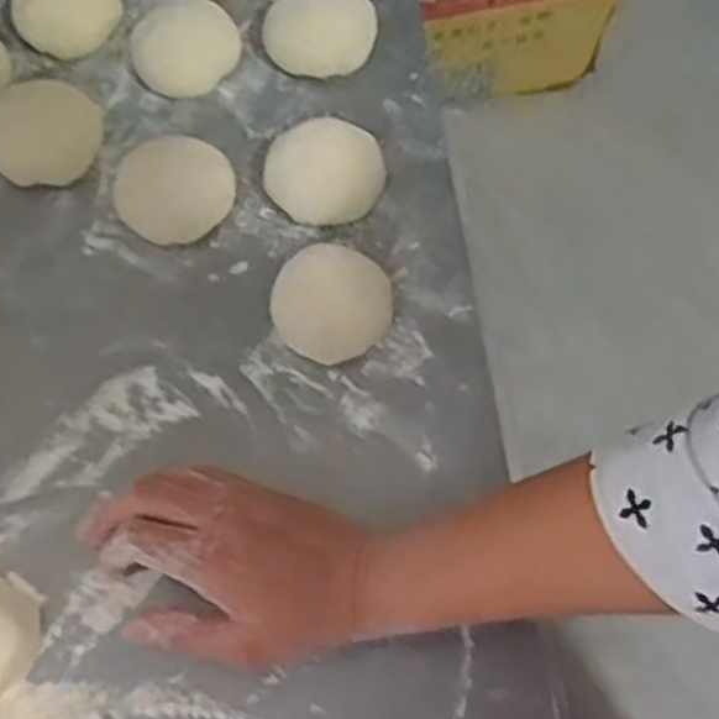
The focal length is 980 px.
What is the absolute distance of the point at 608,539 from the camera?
39.0 centimetres

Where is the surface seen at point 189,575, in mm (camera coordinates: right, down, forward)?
(-80, 100, 462)

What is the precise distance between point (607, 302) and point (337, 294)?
1.232 meters

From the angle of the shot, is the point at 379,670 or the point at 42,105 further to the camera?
the point at 42,105

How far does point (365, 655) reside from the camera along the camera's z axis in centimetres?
49.8

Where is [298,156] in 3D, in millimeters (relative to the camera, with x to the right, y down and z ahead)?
(-36, -119, 566)

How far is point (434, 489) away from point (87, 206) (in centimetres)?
26.8

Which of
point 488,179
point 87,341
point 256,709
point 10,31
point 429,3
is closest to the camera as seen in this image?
point 256,709

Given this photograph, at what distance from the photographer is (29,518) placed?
514 mm

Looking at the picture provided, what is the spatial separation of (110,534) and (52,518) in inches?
2.16

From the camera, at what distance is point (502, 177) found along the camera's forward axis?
1.625 m

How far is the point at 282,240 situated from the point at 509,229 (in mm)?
1117

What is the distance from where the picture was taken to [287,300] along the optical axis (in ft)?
1.741

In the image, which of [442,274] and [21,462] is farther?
[442,274]

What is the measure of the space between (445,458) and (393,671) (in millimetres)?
111

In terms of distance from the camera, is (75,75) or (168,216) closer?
(168,216)

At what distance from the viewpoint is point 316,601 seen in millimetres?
457

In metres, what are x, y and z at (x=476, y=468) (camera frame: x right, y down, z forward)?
(0.062, 0.058, 0.529)

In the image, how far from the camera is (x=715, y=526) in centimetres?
35.8

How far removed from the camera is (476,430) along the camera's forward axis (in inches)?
21.28

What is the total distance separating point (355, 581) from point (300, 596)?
26mm

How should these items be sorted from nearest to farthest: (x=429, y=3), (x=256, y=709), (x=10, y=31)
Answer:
(x=256, y=709), (x=10, y=31), (x=429, y=3)

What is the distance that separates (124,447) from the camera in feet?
1.736
